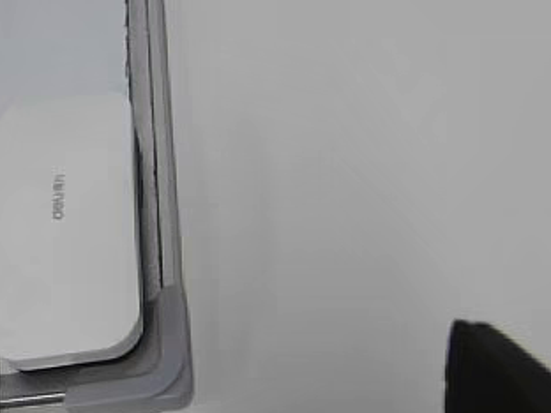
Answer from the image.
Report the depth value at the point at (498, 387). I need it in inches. about 3.9 in
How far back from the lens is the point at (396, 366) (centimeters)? about 35.5 cm
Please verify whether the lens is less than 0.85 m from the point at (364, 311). yes
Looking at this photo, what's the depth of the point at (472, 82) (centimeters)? about 43.9 cm
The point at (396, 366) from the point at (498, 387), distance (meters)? about 0.260 m
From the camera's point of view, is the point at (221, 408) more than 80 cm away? no
